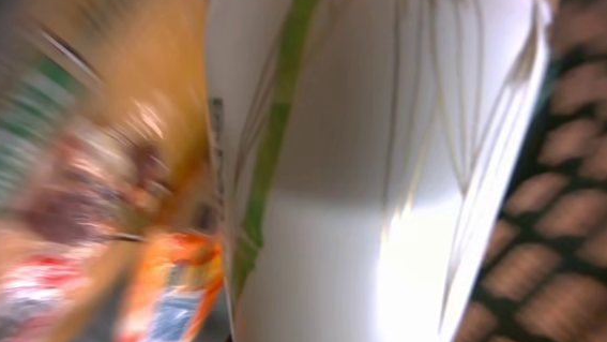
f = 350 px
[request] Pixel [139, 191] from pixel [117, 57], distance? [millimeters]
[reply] 52mm
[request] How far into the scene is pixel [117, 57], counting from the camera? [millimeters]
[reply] 129mm
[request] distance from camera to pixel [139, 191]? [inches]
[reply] 5.7in
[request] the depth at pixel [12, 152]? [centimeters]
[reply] 13.5cm
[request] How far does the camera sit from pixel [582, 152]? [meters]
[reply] 0.146m
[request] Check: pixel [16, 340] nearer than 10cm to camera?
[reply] no
